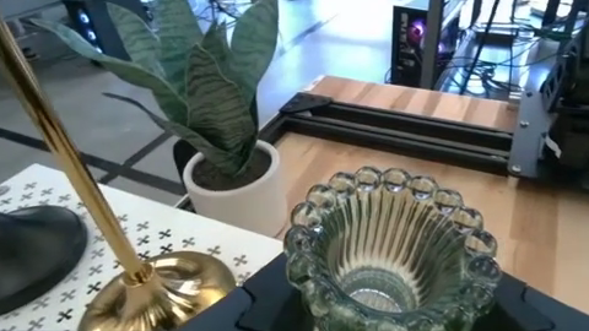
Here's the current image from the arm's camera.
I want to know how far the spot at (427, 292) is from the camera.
8.7 cm
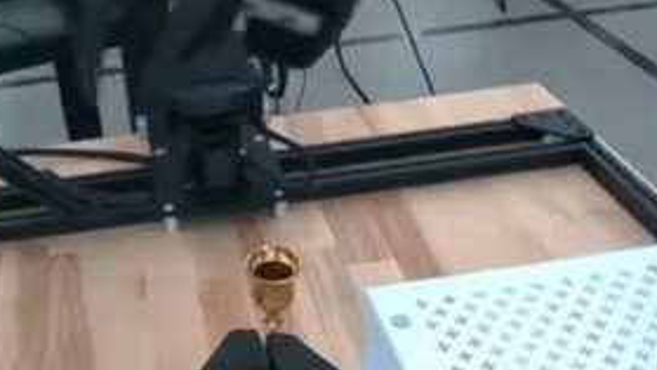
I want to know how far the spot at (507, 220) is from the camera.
74.4 cm
